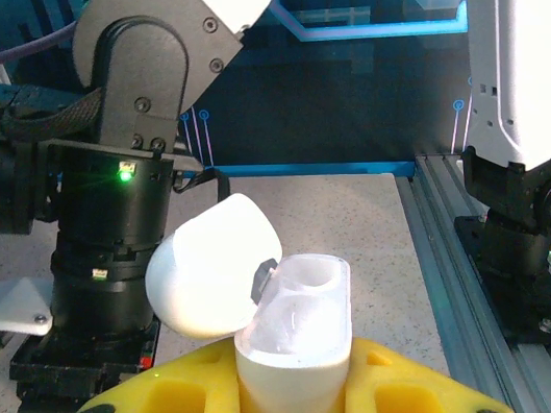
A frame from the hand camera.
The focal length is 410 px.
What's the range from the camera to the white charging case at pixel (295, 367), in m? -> That's 0.062 m.
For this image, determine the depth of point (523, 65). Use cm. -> Estimated at 28.1 cm.
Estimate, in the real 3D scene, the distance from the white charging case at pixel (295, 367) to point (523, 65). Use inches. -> It comes to 12.0 in.
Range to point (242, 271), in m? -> Roughly 0.078 m.
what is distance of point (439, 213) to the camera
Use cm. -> That's 53.5 cm.
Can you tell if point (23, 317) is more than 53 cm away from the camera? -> No
